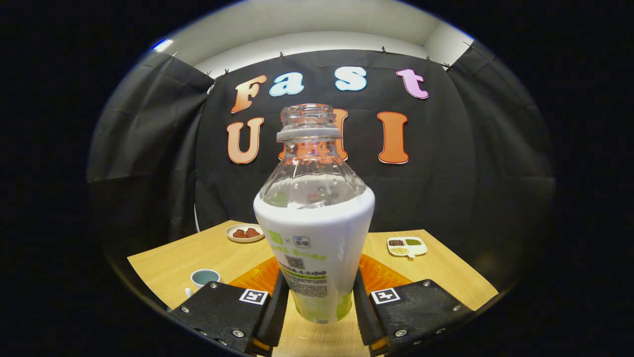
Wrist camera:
(1) At what distance from the camera does point column 290, row 251 appear?
Solution: about 0.072 metres
(2) What's nearer the camera in this picture, point column 370, row 239 or point column 251, row 135?
Solution: point column 370, row 239
(3) depth from camera for point column 439, row 220
Solution: about 0.685 metres
(4) distance from camera to point column 316, row 81?
Solution: about 0.776 metres
(5) Which one is farther, camera-wise: point column 217, row 198 or point column 345, row 97?
Solution: point column 217, row 198
